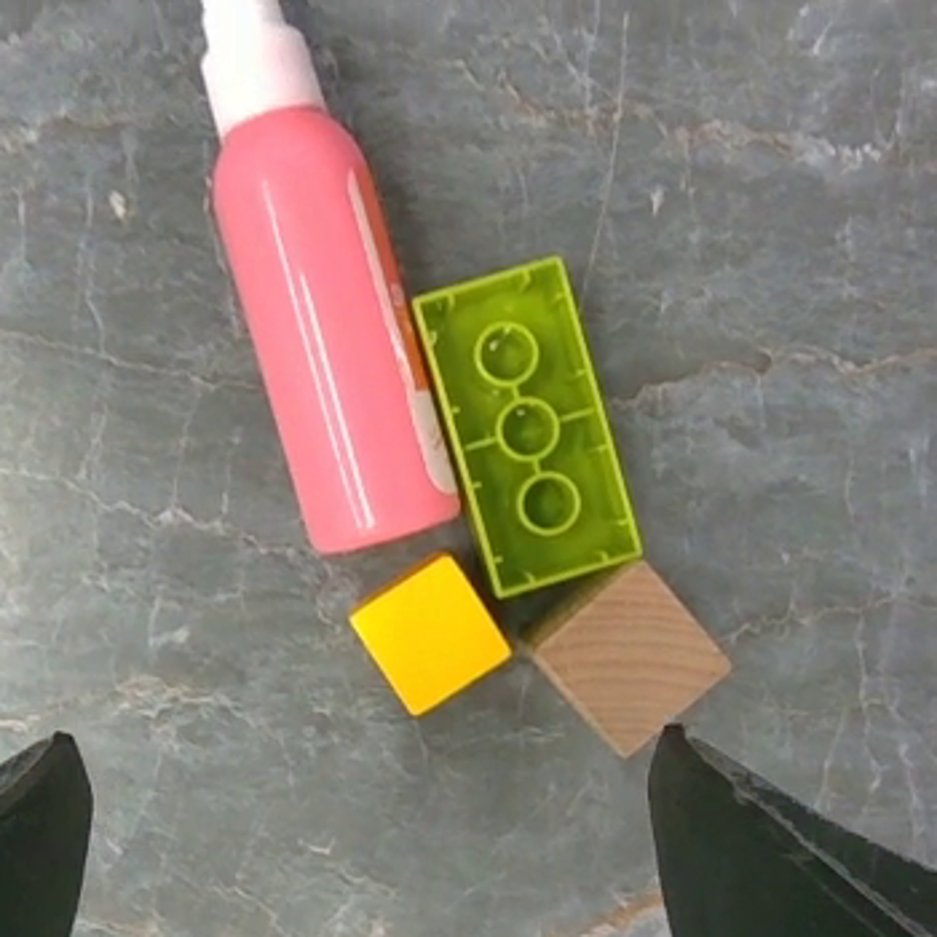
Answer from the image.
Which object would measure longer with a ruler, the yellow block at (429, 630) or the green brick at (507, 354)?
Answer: The green brick
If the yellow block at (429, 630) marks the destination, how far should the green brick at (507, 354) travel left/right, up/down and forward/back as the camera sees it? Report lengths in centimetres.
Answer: Left by 1.7cm; down by 5.8cm; back by 0.5cm
